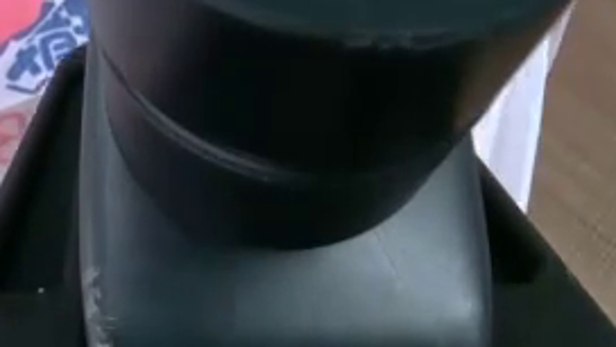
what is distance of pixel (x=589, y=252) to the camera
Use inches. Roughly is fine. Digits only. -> 11
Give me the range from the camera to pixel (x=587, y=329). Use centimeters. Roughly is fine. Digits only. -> 9
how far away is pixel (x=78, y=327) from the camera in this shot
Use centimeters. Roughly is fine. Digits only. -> 8
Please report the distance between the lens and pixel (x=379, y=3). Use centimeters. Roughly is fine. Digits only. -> 4
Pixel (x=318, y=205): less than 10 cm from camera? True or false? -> True
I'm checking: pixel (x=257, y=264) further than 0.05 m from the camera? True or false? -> True
